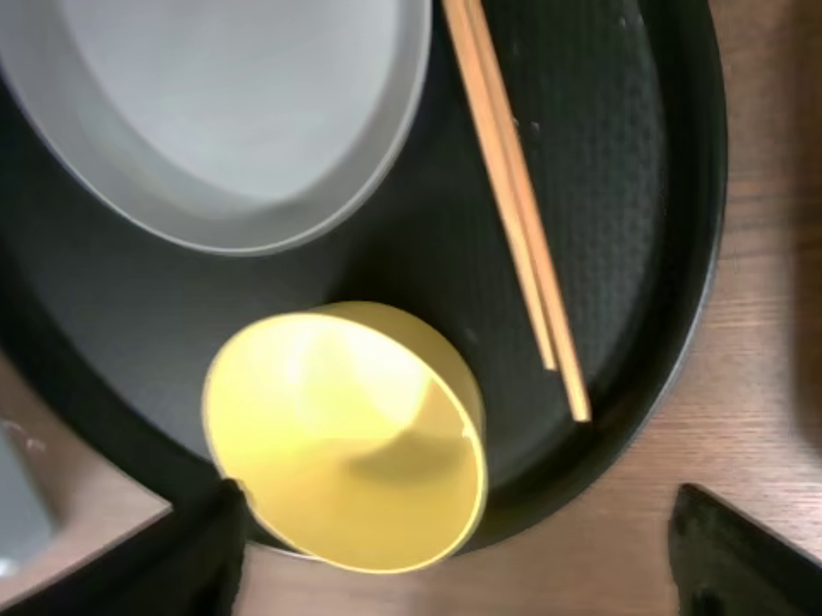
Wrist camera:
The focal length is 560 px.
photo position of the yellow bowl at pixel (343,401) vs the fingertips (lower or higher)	higher
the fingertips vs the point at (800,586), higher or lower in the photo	higher
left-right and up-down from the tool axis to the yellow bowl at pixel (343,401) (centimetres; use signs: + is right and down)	-5.2, 7.6
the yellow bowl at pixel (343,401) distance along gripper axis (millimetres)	144
